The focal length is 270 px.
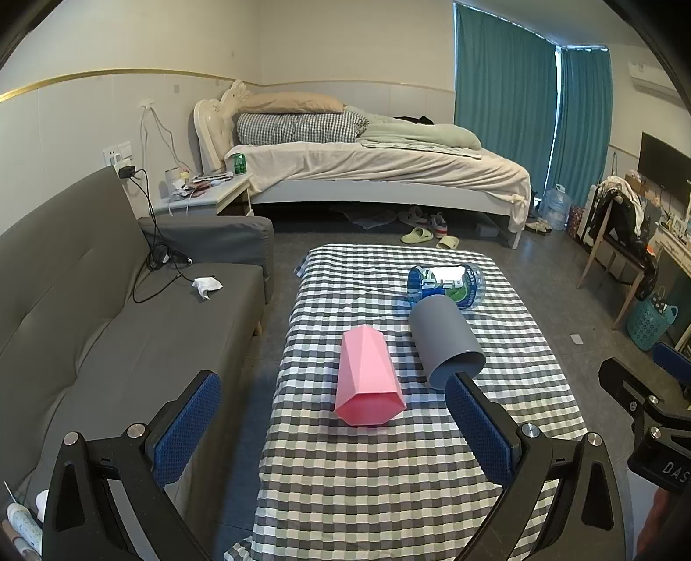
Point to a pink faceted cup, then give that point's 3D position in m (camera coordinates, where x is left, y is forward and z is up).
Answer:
(366, 375), at (-0.020, 0.239, -0.088)

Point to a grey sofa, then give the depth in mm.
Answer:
[103, 325], 592 mm

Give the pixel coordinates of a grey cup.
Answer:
[445,343]

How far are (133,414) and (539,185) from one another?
4373mm

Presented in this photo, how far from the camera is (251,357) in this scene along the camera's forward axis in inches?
36.32

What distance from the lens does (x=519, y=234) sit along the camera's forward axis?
1647mm

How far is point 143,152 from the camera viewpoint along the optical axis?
2.916 ft

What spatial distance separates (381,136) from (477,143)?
85.2 centimetres

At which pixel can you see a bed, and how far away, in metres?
[366,172], 1.509 metres

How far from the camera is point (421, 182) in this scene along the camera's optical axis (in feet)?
4.994

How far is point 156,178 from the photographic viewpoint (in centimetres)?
103.7

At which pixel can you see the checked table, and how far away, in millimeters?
(388, 478), 204 millimeters

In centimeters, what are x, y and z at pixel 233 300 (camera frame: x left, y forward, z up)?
(32.5, 73.8, -5.5)

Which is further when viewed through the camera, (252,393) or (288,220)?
(288,220)

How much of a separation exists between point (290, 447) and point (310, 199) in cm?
152.0

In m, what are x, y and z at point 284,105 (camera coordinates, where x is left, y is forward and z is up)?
(0.389, 1.490, 1.175)

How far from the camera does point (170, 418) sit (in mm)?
66

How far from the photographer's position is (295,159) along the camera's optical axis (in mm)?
1478

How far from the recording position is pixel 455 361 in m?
0.272

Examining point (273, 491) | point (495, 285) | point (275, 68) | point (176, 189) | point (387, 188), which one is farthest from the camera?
point (275, 68)

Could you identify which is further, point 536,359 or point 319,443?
point 536,359

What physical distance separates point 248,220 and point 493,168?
4.884 feet
